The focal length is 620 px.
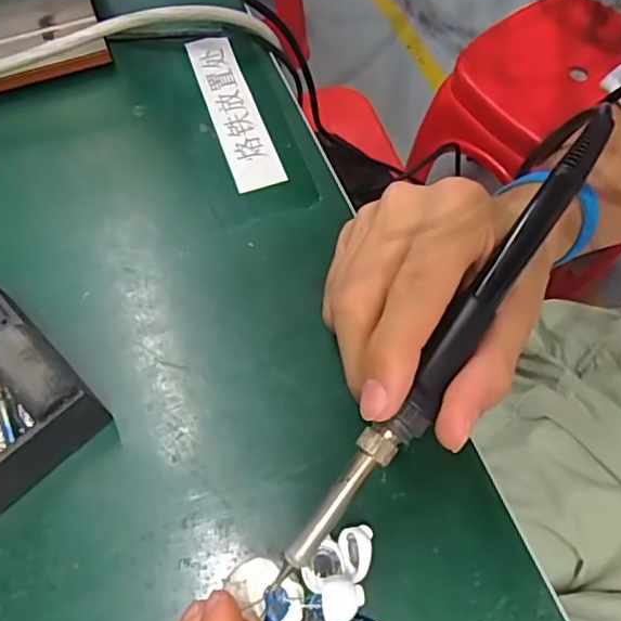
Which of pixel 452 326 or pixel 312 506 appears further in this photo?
pixel 312 506

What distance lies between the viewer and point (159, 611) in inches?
8.91

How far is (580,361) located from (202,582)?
13.11 inches

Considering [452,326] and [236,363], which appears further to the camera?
[236,363]

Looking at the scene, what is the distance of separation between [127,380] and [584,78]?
2.486 feet

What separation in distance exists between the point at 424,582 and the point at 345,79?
1.491m

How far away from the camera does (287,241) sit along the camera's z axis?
29.7 cm

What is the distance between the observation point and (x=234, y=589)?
20.8 centimetres

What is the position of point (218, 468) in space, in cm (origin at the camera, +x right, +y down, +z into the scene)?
(-3.7, 6.3, 25.0)

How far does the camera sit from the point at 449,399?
0.211 metres

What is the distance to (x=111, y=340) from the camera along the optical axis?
0.273 metres

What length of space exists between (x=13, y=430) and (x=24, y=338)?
0.038m

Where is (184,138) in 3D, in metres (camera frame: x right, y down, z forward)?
(-0.067, -0.092, 0.327)

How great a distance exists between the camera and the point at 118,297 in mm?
283

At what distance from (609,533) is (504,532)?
0.211m

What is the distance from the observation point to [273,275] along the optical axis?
290 millimetres

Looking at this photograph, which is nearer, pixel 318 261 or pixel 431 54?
pixel 318 261

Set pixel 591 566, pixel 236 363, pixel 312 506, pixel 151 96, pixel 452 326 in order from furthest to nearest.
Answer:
pixel 591 566 → pixel 151 96 → pixel 236 363 → pixel 312 506 → pixel 452 326

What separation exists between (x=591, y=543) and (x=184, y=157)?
0.346 meters

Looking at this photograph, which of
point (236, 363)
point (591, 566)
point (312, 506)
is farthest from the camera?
point (591, 566)

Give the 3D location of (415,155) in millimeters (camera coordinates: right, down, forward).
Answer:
(154, -229, 907)

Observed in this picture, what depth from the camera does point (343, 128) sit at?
2.382 ft

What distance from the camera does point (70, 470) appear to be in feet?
0.818
